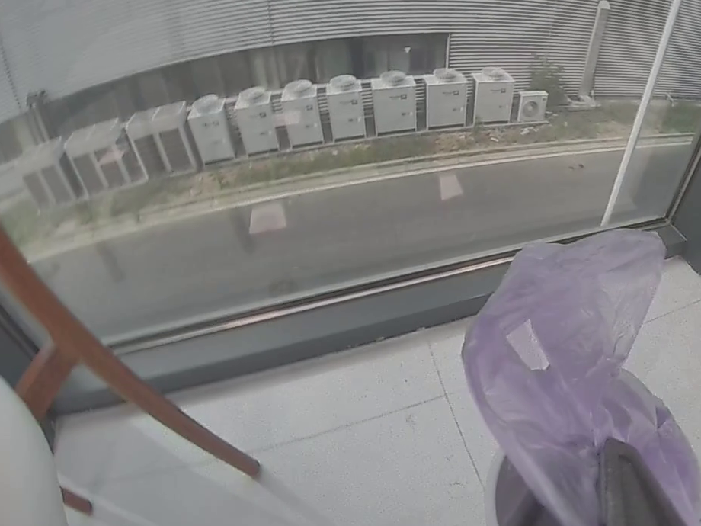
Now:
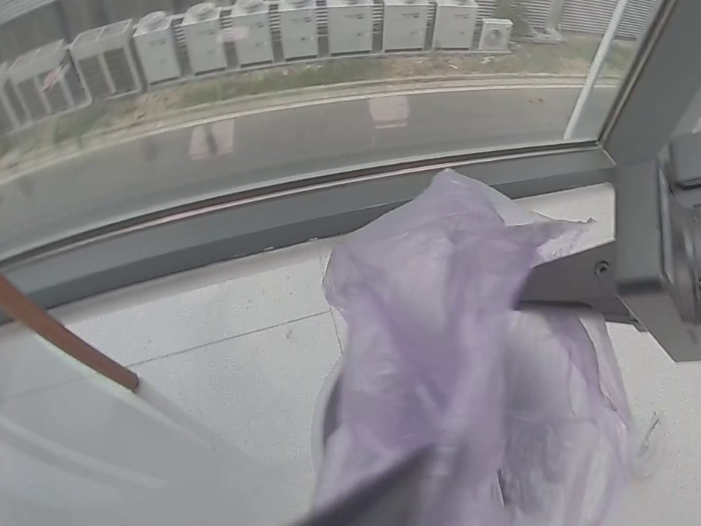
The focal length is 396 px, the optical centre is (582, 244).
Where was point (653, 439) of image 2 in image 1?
out of view
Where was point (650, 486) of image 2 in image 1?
out of view
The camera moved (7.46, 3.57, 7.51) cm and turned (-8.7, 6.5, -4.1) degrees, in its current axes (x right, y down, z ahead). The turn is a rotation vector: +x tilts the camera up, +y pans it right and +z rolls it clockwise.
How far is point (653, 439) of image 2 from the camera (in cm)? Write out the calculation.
In image 1: out of view, so can't triangulate
Depth by eye: about 59.1 cm
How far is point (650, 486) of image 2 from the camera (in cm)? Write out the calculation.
In image 1: out of view, so can't triangulate
Depth by eye: about 54.3 cm
